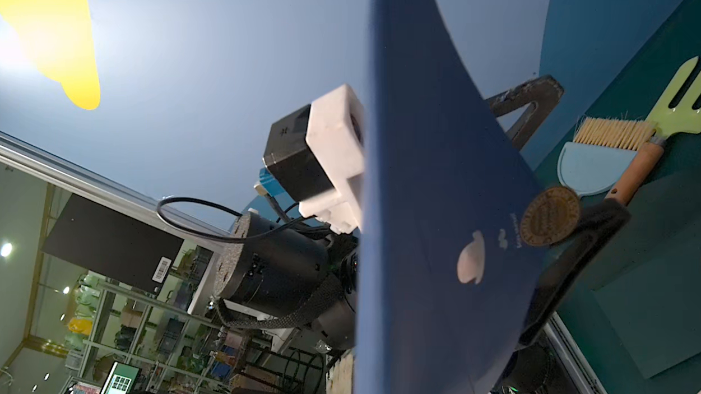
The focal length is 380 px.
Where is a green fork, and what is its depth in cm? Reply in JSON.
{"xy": [672, 119], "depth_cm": 44.8}
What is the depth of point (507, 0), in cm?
53.7
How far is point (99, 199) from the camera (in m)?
0.65
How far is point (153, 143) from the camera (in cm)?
62.9
